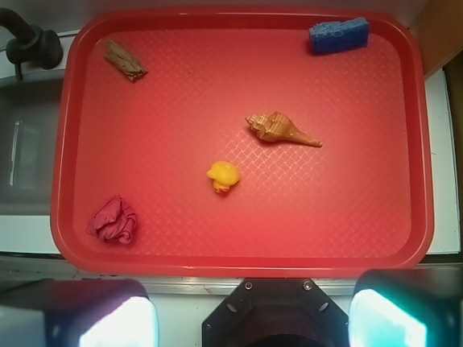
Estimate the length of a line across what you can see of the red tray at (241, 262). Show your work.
Real size ≈ 42.7 cm
Opposite edges: (57, 141), (428, 144)
Size in the image = √((428 - 57)² + (144 - 141)²) = 371 px
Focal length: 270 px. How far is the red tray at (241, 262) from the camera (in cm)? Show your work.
Depth = focal length × real size / size in the image = 270 × 42.7 / 371 = 31.1 cm
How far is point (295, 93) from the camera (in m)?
0.315
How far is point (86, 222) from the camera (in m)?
0.299
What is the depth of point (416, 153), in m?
0.298
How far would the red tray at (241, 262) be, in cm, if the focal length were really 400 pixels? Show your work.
Depth = focal length × real size / size in the image = 400 × 42.7 / 371 = 46.0 cm
